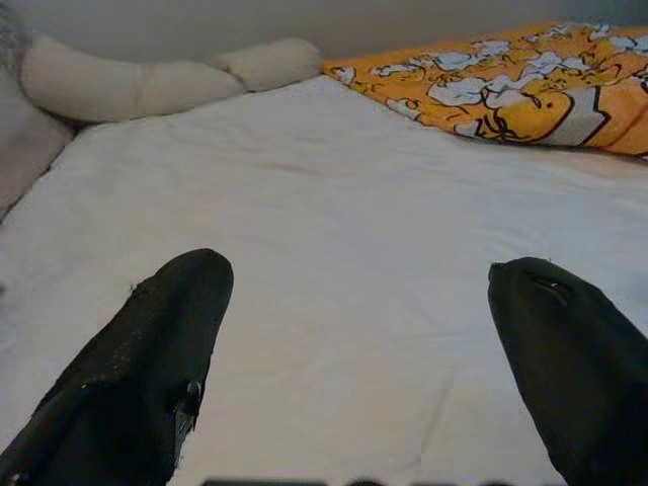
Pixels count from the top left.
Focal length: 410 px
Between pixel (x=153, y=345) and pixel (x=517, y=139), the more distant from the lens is pixel (x=517, y=139).
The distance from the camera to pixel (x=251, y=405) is 32.3 centimeters.
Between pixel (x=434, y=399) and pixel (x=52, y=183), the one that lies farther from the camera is pixel (x=52, y=183).
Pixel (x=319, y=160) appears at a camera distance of 70.7 centimeters.
